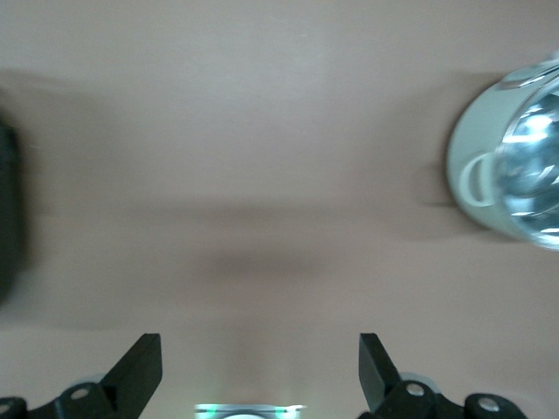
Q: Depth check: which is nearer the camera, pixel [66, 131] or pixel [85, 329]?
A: Pixel [66, 131]
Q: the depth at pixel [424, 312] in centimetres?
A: 61.8 cm
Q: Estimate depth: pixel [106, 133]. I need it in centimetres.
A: 51.7 cm
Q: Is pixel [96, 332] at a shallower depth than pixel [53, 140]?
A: No
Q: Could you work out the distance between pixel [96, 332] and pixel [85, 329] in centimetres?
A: 2.0 cm
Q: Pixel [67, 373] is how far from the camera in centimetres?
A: 61.1 cm
